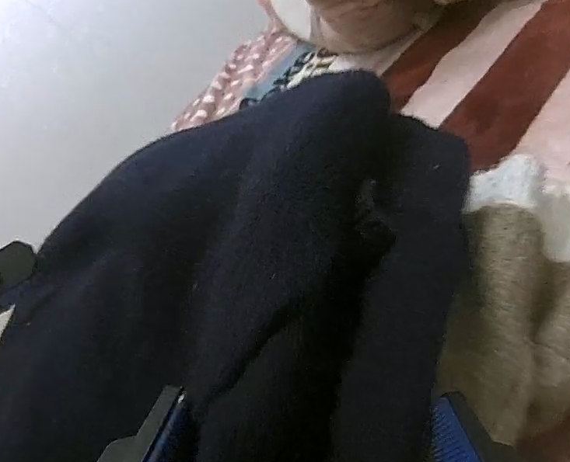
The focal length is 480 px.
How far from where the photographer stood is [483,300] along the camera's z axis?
0.16 m

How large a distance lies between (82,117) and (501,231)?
1925mm

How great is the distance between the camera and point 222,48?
197.9cm

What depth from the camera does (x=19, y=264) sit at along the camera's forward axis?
10.82 inches

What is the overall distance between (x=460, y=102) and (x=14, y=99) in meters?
1.84

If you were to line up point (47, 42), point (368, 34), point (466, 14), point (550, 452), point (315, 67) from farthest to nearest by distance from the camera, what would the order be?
point (47, 42)
point (315, 67)
point (368, 34)
point (466, 14)
point (550, 452)

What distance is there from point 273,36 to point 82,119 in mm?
1259

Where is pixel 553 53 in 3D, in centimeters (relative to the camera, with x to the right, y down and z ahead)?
(20.9, -14.7, 32.0)

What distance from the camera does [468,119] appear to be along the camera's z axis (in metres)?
0.34

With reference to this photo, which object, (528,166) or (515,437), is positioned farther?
(528,166)

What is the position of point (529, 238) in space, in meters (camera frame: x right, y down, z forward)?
(0.095, 0.001, 0.170)

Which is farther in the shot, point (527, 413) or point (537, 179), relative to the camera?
point (537, 179)

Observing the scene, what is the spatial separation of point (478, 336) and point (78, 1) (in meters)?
2.04

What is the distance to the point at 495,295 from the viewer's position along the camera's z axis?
0.16 meters

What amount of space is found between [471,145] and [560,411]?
0.21 metres

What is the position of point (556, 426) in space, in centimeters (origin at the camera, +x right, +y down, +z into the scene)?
(12.0, 8.5, 17.5)

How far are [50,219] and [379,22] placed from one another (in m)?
1.74

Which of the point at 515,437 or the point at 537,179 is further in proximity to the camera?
the point at 537,179

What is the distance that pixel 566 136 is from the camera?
26.7 centimetres

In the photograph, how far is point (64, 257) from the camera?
6.95 inches

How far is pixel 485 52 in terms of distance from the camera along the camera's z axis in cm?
38.0

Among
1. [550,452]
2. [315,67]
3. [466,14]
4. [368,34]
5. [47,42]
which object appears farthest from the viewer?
[47,42]

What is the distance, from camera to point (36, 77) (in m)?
1.69
